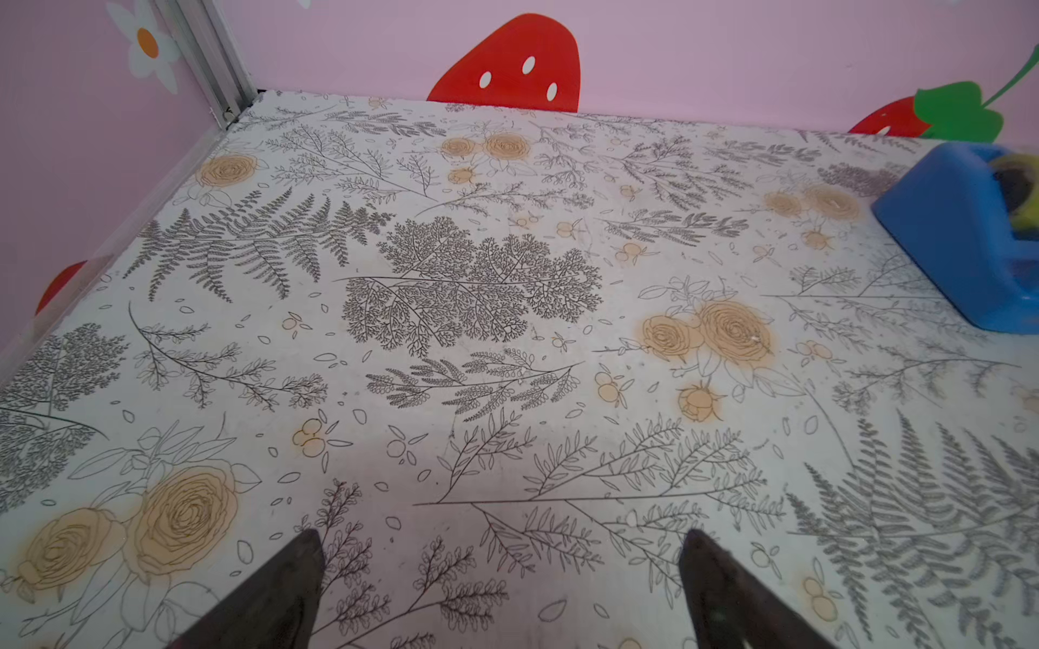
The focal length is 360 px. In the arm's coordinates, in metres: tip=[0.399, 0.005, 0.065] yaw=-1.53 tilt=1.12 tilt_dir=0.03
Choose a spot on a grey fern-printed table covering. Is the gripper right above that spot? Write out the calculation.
Grey fern-printed table covering: pixel (503, 343)
Going straight down, the gripper lands at: (505, 569)
Gap right in the image ≈ -0.001 m
Gap up in the image ≈ 0.096 m
Image right, in the arm's axes = (cos(yaw), sin(yaw)) = (cos(-1.53), sin(-1.53)) = (0.041, -0.999)
Image up, in the arm's axes = (-sin(yaw), cos(yaw)) = (0.999, 0.041)
Move = gap right · image right + gap up · image up = -0.001 · (0.041, -0.999) + 0.096 · (0.999, 0.041) = (0.096, 0.005) m
Goal = tip + move = (0.399, 0.005) + (0.096, 0.005) = (0.495, 0.010) m
Length of the move = √(0.096² + 0.005²) = 0.096 m
Lined up (within 0.02 m)? 0.096 ≥ 0.02, so no
